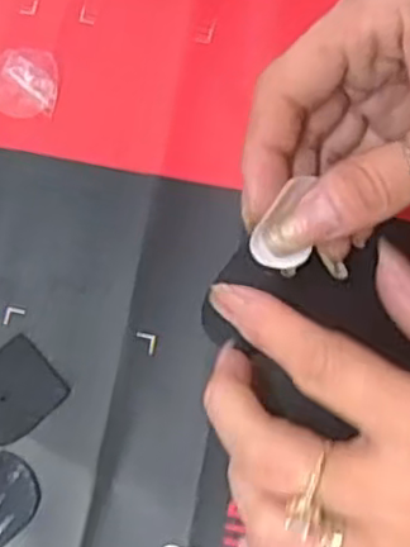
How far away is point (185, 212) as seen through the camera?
30.3 cm

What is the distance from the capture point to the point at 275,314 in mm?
249

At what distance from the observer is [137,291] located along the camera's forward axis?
29.7 cm

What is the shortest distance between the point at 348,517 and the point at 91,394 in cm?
9.8

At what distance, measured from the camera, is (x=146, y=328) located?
0.965 feet

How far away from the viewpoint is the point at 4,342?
0.288 m

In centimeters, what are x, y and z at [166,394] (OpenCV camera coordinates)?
(-1.3, 4.1, 29.0)

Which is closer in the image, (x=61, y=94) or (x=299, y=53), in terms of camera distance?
(x=299, y=53)

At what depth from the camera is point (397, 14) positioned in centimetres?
24.1

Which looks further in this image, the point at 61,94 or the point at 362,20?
the point at 61,94

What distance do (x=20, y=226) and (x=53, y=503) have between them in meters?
0.096

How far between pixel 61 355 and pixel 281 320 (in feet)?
0.275

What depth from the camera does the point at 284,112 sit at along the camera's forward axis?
0.251 meters

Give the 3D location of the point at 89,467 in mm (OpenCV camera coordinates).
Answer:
(-39, 64, 282)

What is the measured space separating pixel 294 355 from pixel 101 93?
5.24 inches

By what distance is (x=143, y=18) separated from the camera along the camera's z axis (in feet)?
1.071

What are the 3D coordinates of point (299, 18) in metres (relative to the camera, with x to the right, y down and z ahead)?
(0.037, -0.100, 0.329)

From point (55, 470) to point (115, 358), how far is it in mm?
42

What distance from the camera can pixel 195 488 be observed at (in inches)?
11.11

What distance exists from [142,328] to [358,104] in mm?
105
